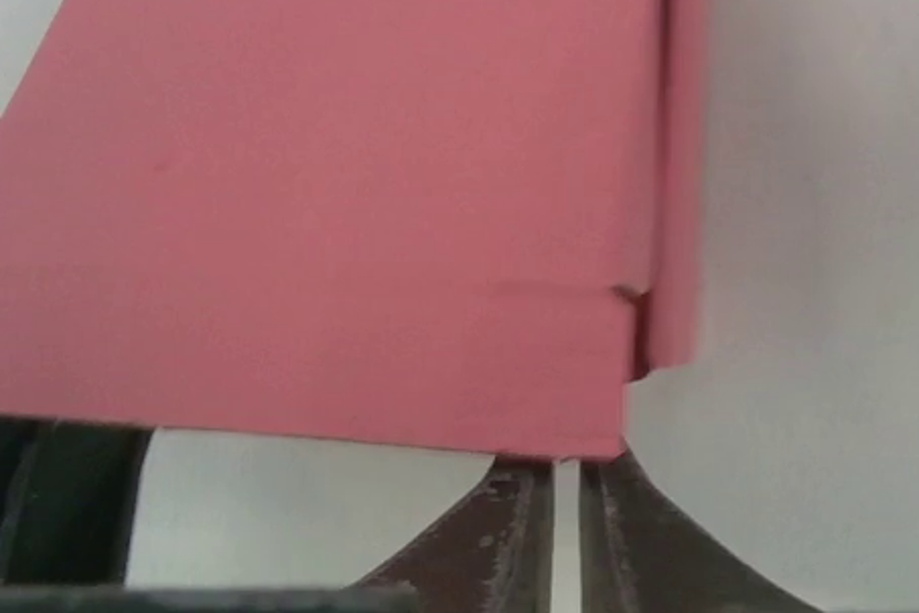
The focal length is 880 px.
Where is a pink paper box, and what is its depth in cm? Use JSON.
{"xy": [325, 220], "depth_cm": 13.9}
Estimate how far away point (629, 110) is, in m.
0.140
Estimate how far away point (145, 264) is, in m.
0.141
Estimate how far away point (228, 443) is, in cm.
20.6
